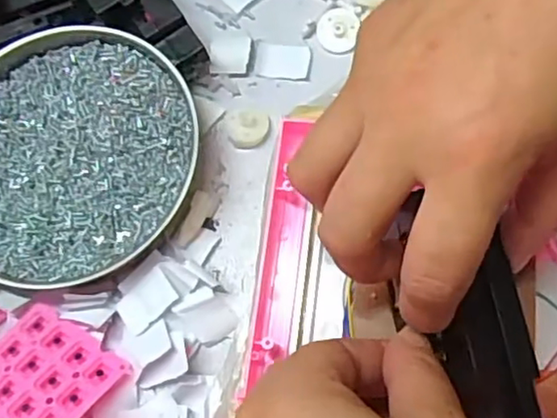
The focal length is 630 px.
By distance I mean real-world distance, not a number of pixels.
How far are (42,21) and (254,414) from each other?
26.5cm

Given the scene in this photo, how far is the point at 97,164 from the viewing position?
1.081 ft

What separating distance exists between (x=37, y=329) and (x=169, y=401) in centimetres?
7.3

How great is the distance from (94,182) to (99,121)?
32 millimetres

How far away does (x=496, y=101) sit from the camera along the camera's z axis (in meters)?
0.168

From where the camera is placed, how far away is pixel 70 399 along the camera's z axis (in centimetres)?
28.1

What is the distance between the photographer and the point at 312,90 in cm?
33.5

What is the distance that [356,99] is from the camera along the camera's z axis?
7.80 inches

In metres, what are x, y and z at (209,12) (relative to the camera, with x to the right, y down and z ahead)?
(-0.039, -0.110, 0.360)

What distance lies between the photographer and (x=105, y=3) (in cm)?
33.0

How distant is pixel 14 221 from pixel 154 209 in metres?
0.071

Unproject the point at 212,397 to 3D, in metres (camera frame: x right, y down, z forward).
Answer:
(-0.028, 0.081, 0.271)

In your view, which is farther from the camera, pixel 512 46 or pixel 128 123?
pixel 128 123

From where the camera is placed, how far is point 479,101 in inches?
6.67

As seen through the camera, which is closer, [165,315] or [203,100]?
[165,315]

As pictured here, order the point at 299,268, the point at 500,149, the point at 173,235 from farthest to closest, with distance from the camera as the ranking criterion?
1. the point at 173,235
2. the point at 299,268
3. the point at 500,149

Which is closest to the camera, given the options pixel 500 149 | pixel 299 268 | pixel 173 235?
pixel 500 149

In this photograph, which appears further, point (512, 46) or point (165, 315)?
point (165, 315)

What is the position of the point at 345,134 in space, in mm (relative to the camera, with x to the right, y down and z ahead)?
(21, -24, 200)

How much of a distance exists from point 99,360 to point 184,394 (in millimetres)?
42

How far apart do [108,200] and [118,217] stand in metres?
0.011

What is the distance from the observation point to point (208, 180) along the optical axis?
32.6 centimetres

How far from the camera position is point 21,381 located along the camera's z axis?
0.288 m
